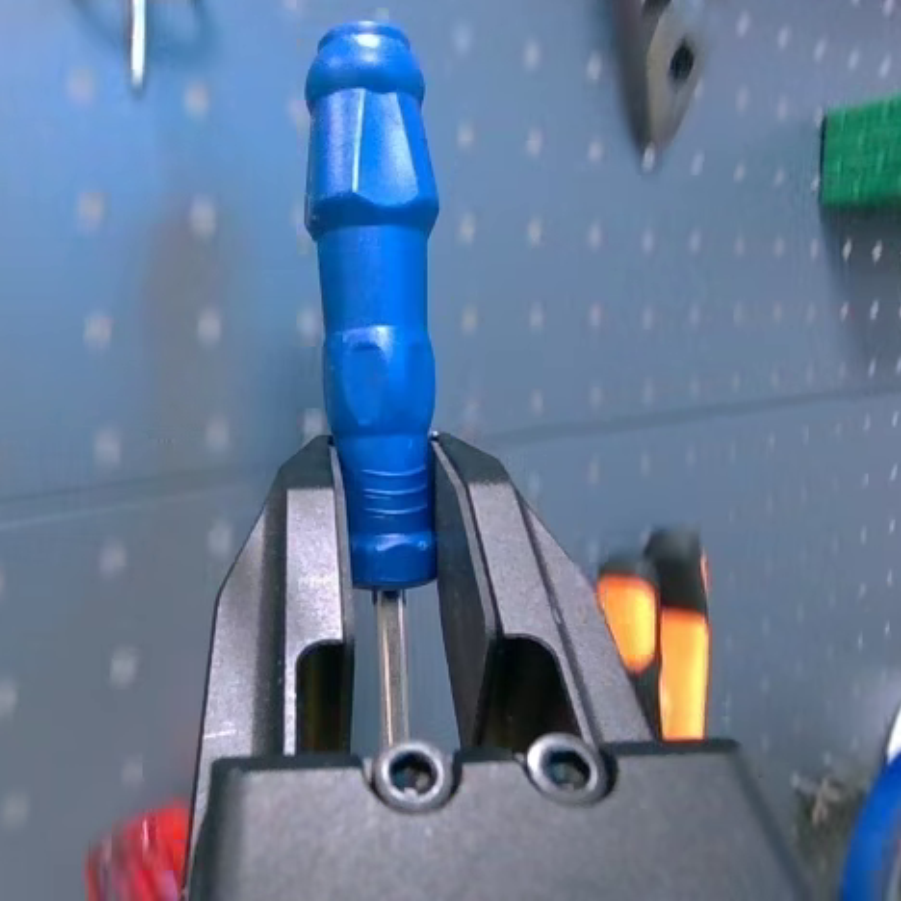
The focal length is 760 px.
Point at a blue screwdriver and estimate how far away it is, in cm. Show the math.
Position in the image: (374, 285)
Endpoints: (324, 384), (434, 384)
Size in the image = 434 - 324 = 110 px
True size ≈ 1.7 cm
Depth = focal length × true size / size in the image = 760 × 1.7 / 110 = 11.7 cm
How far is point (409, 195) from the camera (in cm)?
11.4
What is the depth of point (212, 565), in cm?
18.1
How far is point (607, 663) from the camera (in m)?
0.081
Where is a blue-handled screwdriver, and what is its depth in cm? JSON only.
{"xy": [374, 343], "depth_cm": 11.5}
